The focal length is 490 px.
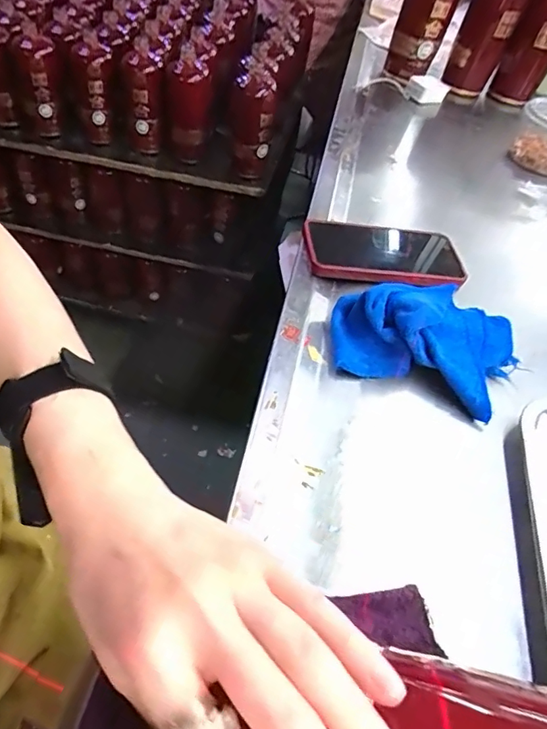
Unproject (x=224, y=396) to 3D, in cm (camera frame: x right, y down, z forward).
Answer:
(-14.5, 9.4, 138.7)

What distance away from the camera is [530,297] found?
1.082 m

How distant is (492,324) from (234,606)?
0.389 metres

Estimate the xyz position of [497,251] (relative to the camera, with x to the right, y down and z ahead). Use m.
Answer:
(0.439, -0.220, 1.043)

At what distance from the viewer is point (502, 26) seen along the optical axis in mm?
885

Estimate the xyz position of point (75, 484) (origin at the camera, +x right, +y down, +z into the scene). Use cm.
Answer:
(-9.5, 5.7, 22.2)

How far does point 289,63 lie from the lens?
108.7cm

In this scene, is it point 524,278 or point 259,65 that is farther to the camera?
point 524,278

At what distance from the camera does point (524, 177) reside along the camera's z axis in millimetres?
810

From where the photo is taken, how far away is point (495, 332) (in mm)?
468

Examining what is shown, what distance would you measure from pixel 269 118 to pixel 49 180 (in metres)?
0.536

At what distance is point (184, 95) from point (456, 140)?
0.497 m

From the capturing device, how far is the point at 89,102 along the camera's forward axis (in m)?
0.938

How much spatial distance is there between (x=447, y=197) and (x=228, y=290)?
19.83 inches

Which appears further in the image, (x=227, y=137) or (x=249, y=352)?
(x=249, y=352)

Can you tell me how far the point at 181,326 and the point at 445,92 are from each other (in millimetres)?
763

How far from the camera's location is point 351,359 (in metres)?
0.441

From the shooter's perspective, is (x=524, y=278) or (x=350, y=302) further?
(x=524, y=278)

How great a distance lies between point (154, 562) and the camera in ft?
0.610

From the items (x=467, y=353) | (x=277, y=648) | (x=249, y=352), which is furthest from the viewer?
(x=249, y=352)

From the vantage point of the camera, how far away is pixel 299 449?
37.3cm

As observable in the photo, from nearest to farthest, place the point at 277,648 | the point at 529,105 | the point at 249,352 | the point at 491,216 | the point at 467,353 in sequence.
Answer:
the point at 277,648
the point at 467,353
the point at 529,105
the point at 491,216
the point at 249,352

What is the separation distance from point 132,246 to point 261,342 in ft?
1.292
